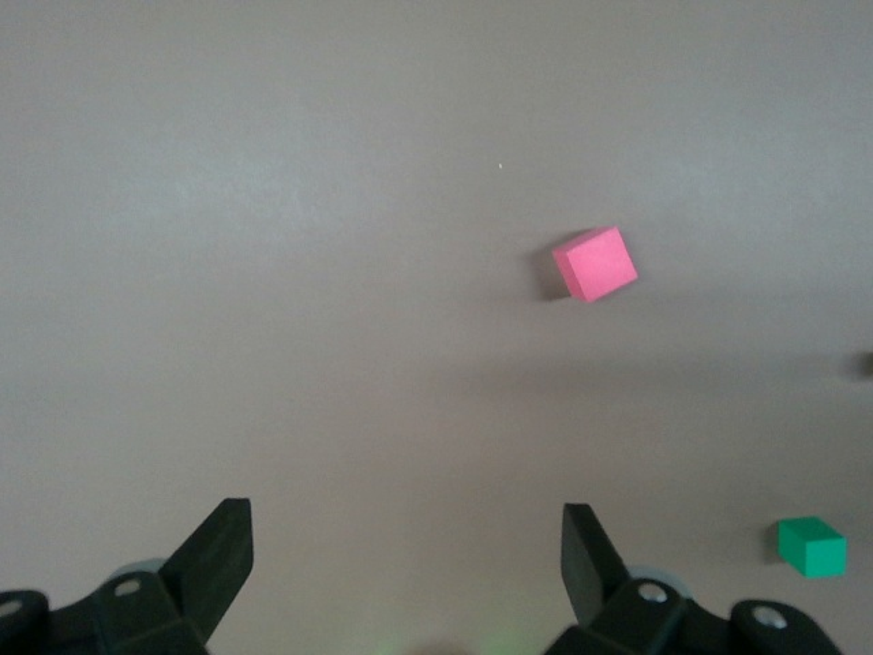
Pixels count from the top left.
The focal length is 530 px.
After a 0.56 meters push forward along its pointing axis, is the end effector still shy of the red cube at [595, 264]? -> Nope.
Work out how much the end effector should move sideways and vertically to point at the red cube at [595, 264]. Give it in m. Reply in plain English. -> Just 0.170 meters right and 0.100 meters up.
